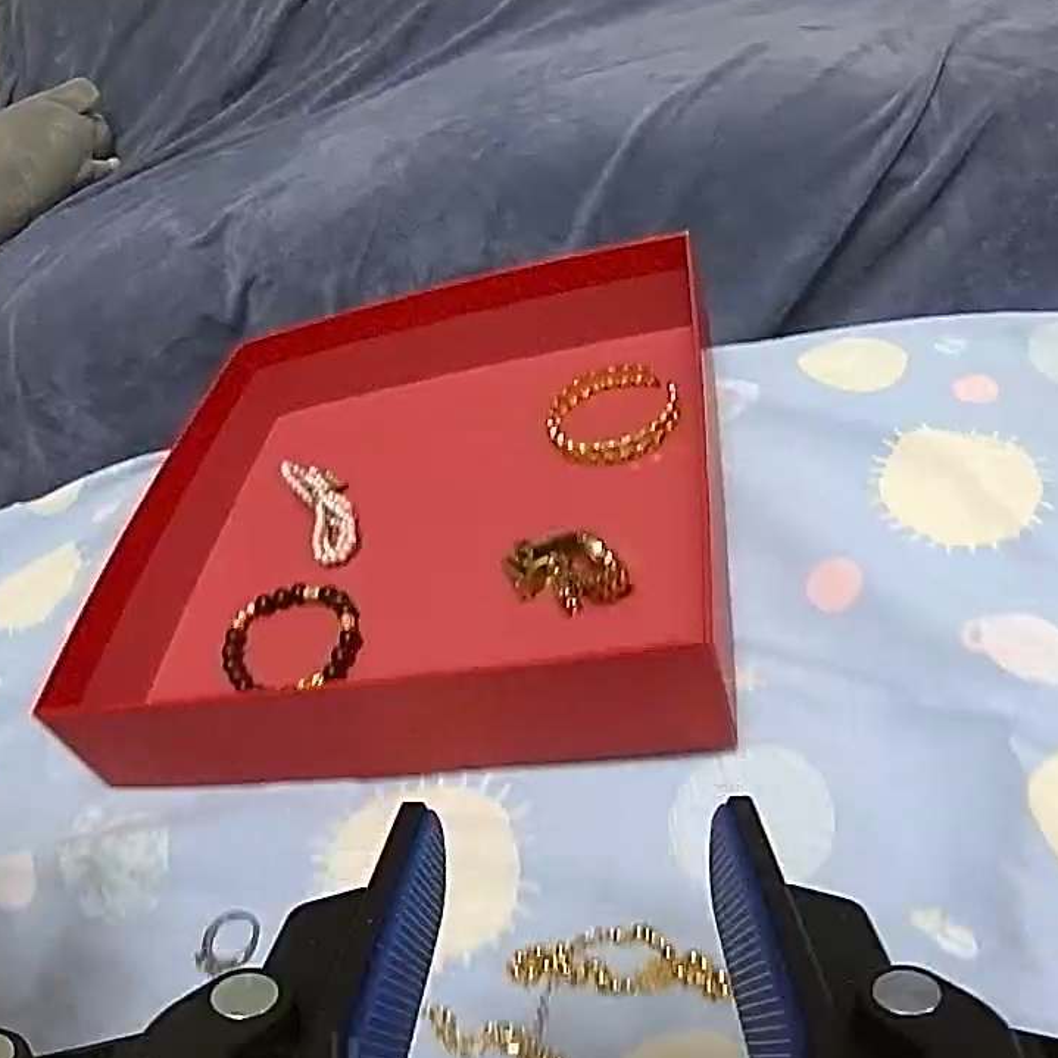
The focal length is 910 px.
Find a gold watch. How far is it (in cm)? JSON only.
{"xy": [567, 570], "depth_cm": 31.6}
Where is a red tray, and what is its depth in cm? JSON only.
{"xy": [427, 729], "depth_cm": 25.9}
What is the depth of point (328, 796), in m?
0.281
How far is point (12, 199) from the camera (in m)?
1.019
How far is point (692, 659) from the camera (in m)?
0.228
